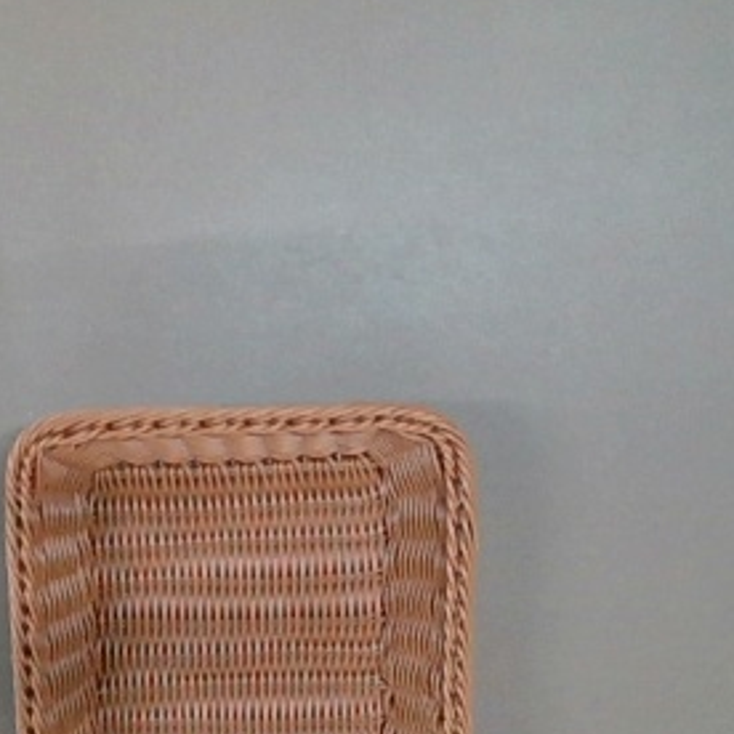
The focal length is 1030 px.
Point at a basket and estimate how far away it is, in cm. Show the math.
Pixel: (243, 581)
Endpoints: (20, 716), (470, 709)
Apparent size = √((470 − 20)² + (716 − 709)²) = 450 px
Real size ≈ 24.0 cm
Distance = focal length × real size ÷ apparent size = 1030 × 24.0 ÷ 450 = 54.9 cm
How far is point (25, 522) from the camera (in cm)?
53.7
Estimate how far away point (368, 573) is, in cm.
59.6
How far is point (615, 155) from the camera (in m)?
0.570
